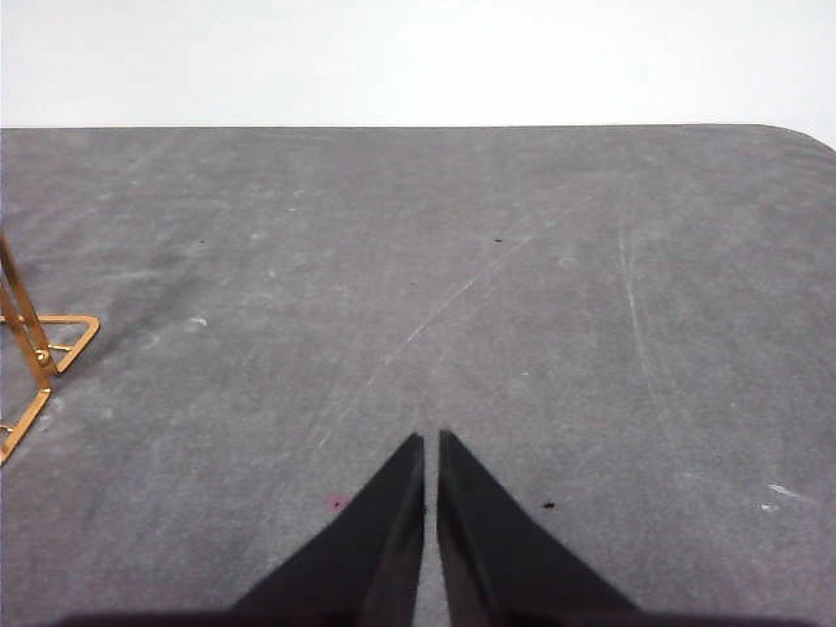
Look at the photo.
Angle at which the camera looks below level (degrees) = 35 deg
